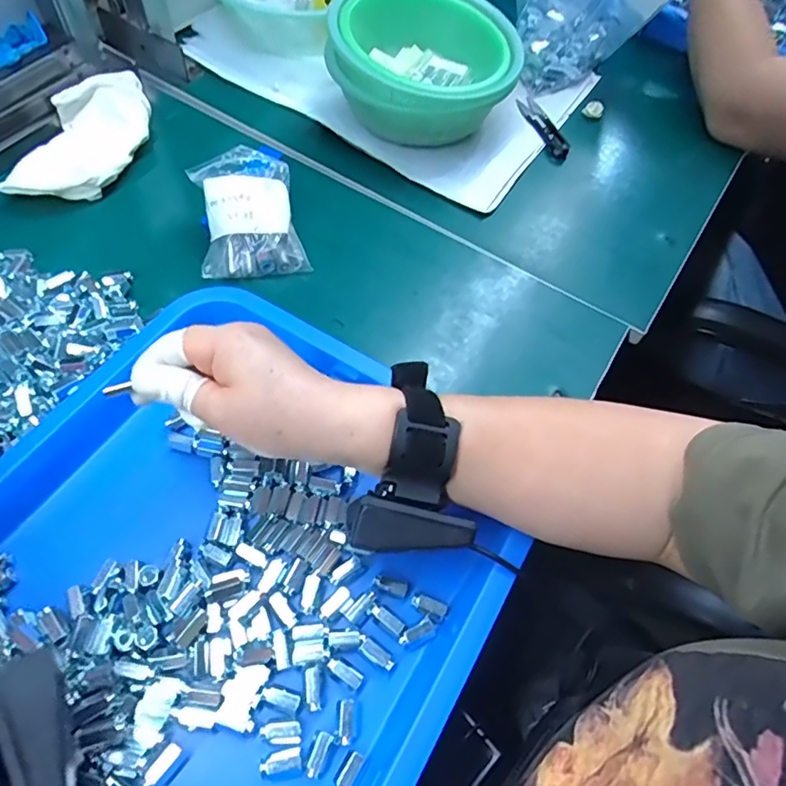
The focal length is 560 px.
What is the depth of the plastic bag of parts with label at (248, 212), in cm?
47.3
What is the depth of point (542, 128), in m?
0.609
